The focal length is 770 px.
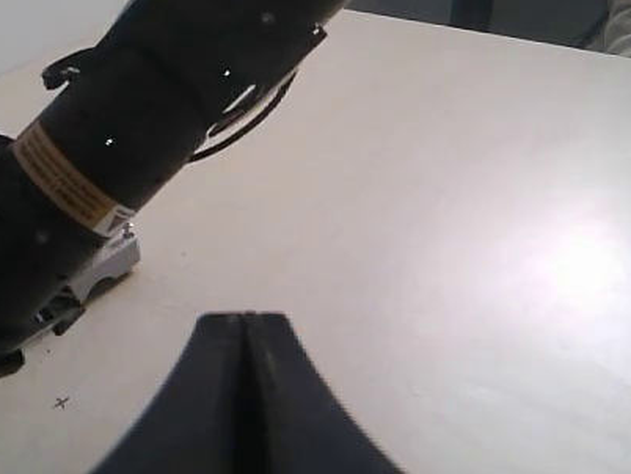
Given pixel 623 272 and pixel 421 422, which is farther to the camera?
pixel 623 272

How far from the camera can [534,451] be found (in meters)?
0.420

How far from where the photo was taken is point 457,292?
0.525 m

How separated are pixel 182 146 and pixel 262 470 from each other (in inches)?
8.92

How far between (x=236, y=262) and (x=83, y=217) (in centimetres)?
24.9

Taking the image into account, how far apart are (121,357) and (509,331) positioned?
0.771 feet

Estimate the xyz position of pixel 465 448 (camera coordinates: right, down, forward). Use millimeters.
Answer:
(75, 106, 418)

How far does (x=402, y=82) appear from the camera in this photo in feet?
2.706

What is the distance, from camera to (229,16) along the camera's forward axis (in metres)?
0.279

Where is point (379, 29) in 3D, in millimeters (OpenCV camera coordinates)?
(81, -263, 971)

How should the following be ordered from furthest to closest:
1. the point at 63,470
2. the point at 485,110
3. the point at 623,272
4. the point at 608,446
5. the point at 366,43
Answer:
the point at 366,43 → the point at 485,110 → the point at 623,272 → the point at 608,446 → the point at 63,470

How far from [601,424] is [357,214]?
230mm

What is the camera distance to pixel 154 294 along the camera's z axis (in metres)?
0.504

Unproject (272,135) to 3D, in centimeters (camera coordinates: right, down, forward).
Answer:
(-3.9, -9.3, 70.5)

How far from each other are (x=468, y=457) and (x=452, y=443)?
0.010m

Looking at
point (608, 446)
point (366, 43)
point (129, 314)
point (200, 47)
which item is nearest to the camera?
point (200, 47)

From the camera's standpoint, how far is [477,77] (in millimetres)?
842

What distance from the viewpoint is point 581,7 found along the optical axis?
11.297 feet

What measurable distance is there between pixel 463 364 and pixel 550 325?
0.233 ft

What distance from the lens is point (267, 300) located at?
505mm

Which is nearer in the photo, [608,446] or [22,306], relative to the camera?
[22,306]

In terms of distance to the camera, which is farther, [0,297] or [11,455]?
[11,455]

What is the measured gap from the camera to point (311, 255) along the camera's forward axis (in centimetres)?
55.1
